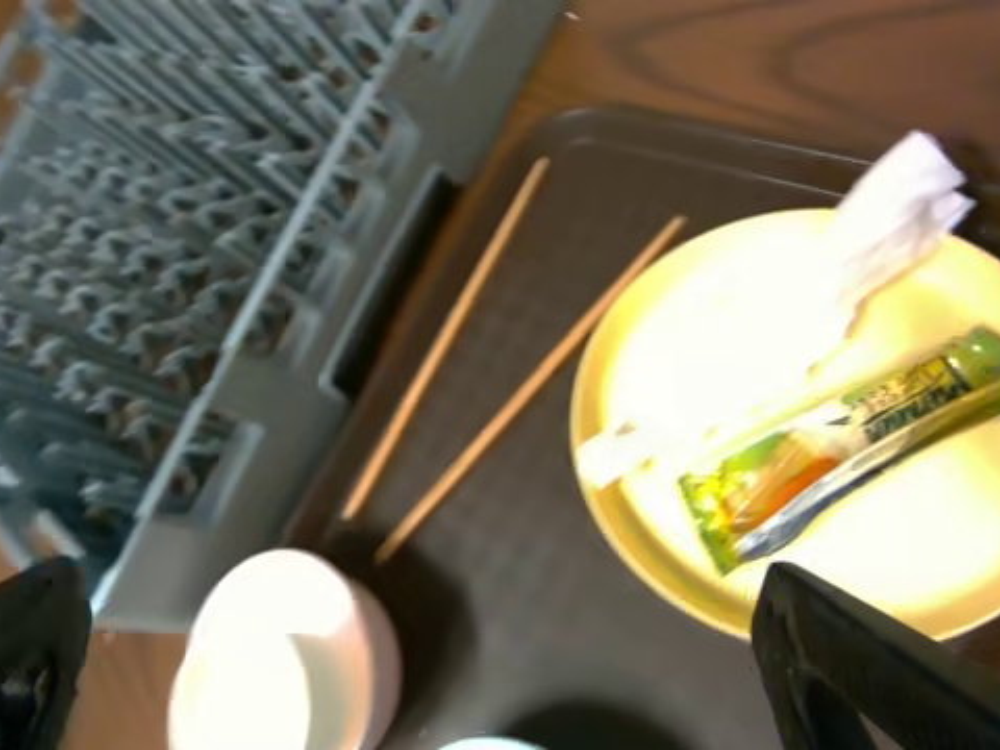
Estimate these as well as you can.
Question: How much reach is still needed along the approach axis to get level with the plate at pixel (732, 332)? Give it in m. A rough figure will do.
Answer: 0.21 m

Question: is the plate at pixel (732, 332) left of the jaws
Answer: nope

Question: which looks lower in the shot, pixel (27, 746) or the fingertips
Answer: pixel (27, 746)

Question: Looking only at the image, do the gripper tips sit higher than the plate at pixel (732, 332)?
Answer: nope

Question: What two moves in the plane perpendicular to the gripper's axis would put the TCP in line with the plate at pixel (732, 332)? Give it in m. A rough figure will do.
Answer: right: 0.14 m; down: 0.04 m

